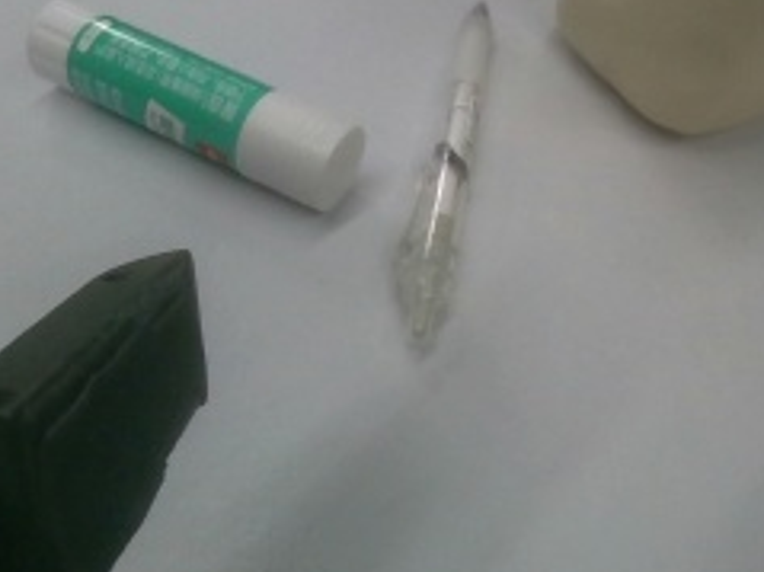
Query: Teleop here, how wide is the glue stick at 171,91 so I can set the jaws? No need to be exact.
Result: Around 2 cm, I'd say.
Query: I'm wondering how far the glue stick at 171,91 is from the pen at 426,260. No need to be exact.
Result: Roughly 8 cm.
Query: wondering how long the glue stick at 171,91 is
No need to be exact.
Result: Somewhere around 10 cm.
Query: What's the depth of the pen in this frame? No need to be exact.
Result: Estimated at 18 cm.
